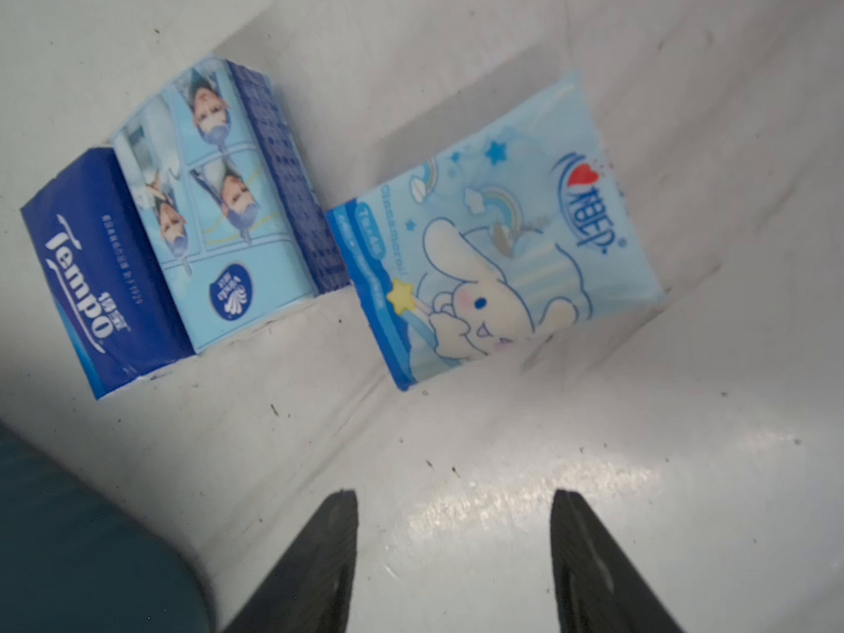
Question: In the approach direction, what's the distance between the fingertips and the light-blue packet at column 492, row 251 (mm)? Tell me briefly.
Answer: Something like 32 millimetres.

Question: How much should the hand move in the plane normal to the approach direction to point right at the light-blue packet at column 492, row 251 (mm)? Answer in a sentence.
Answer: Move the gripper 9 millimetres to the right and 48 millimetres up.

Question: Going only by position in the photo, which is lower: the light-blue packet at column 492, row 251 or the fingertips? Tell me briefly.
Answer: In the photo, the fingertips appear lower than the light-blue packet at column 492, row 251.

